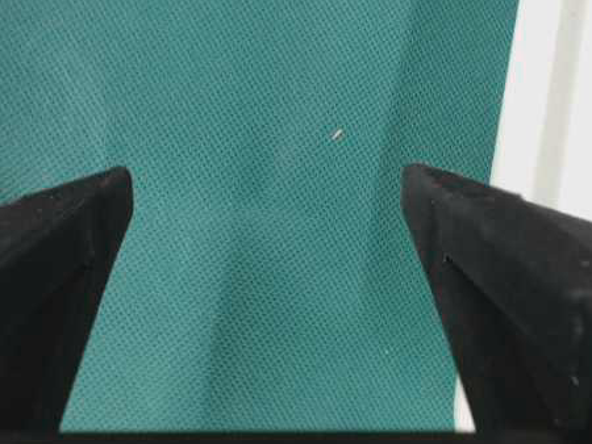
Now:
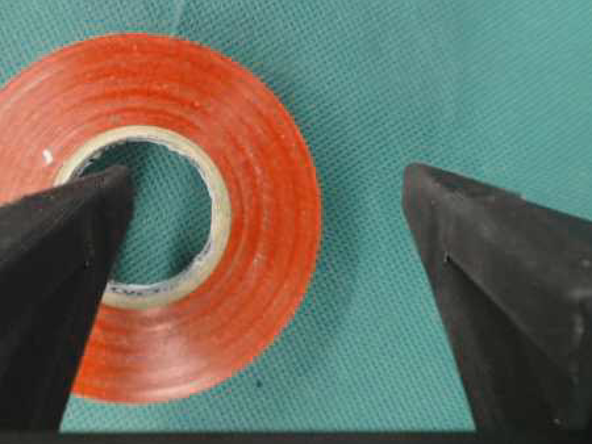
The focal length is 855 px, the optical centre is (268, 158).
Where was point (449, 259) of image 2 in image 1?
on the gripper
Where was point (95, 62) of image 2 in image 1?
out of view
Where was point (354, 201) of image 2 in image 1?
hidden
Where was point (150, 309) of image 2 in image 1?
out of view
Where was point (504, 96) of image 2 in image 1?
[154, 137]
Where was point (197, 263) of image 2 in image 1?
out of view
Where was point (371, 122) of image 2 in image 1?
[26, 170]
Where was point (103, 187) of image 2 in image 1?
on the gripper
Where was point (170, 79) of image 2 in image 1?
out of view
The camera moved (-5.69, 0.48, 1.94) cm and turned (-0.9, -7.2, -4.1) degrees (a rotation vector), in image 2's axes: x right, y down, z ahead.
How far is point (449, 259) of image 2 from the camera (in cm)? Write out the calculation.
Match in image 1: it moves with the camera, so can't triangulate
Depth by eye ≈ 13.3 cm
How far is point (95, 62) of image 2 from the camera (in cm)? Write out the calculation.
Match in image 1: out of view, so can't triangulate
Depth by eye ≈ 17.3 cm
